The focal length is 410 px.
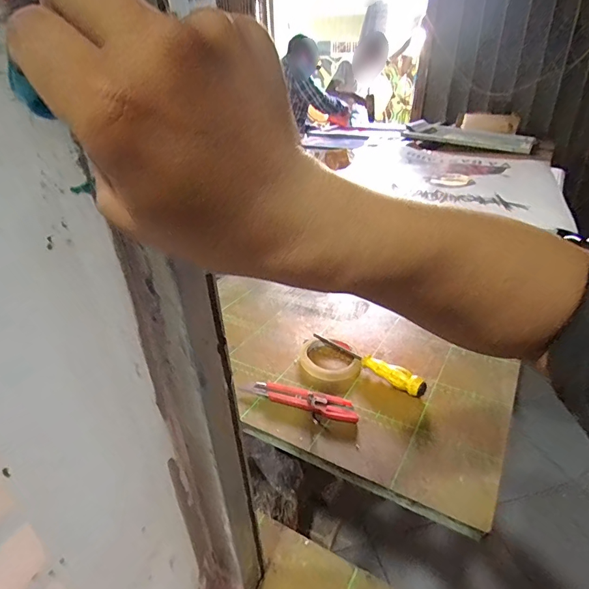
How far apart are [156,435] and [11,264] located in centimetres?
13.1

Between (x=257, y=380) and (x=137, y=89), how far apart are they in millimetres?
531

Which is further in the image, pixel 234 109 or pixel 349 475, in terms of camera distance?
pixel 349 475

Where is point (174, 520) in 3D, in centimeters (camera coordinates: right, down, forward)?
(-7.8, 14.7, 26.6)

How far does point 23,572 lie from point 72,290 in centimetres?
11.7

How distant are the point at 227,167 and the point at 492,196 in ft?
4.828

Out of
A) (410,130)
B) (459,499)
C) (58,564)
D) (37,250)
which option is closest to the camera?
(37,250)

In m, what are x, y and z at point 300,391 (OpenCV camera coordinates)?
(0.008, 0.131, 0.556)

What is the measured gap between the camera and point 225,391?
26.1 cm

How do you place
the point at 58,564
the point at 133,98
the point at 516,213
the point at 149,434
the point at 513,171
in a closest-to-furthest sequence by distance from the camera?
1. the point at 133,98
2. the point at 58,564
3. the point at 149,434
4. the point at 516,213
5. the point at 513,171

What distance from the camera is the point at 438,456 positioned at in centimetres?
47.2

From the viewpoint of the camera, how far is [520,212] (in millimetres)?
1320

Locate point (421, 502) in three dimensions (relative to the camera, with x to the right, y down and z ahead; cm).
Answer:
(13.3, 21.7, 42.7)

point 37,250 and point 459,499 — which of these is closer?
point 37,250

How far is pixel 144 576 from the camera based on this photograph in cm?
24.3

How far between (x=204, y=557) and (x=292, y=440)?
0.647 ft

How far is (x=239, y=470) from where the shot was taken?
292mm

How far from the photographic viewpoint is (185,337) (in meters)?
0.218

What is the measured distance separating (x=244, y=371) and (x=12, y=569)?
1.484 ft

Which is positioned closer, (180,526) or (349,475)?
(180,526)

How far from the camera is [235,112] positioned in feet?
0.389

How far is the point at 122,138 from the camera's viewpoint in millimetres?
106

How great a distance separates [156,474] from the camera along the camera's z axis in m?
0.244
